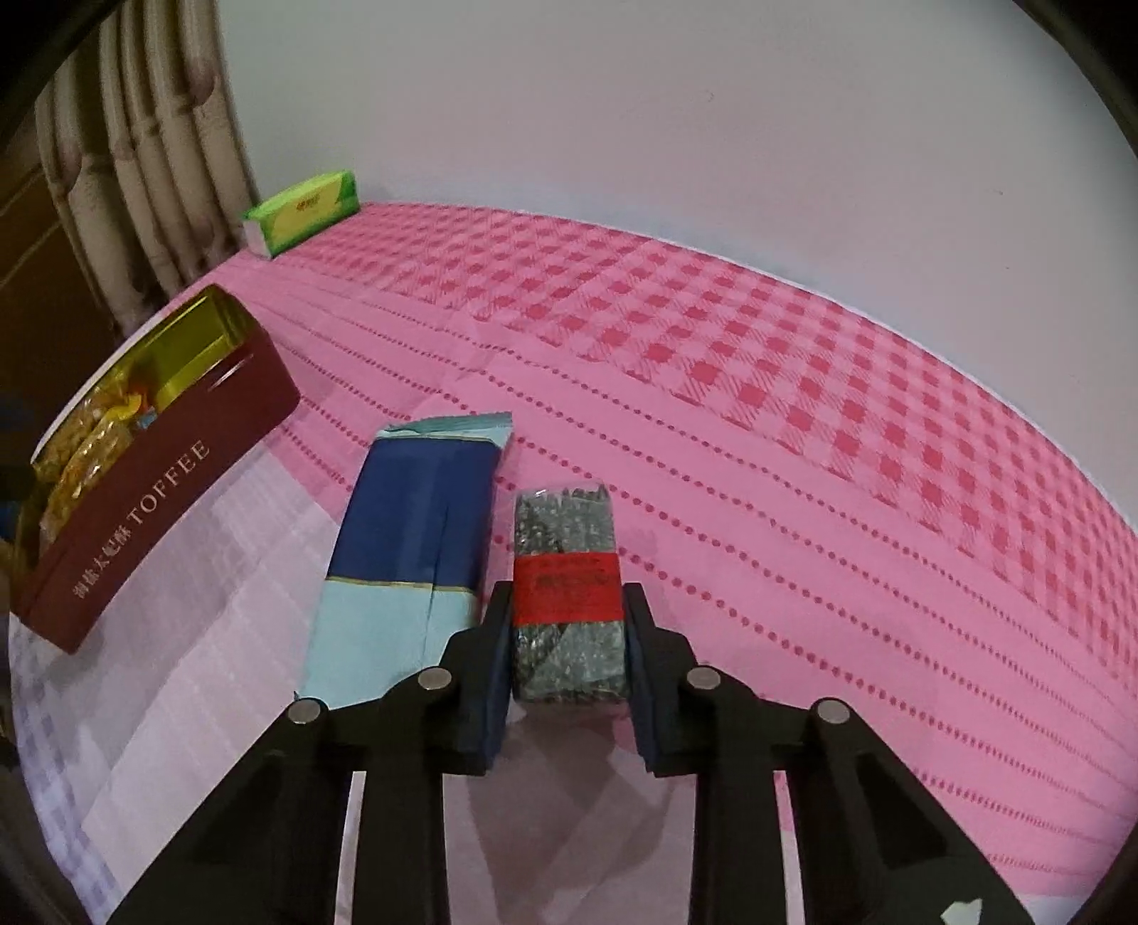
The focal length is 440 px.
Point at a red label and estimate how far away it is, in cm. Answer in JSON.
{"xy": [555, 585], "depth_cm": 9.9}
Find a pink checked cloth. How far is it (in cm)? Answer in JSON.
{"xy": [847, 521], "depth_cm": 14.7}
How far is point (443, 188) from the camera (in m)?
0.379
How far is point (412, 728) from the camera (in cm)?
6.1
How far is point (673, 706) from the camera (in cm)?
7.1
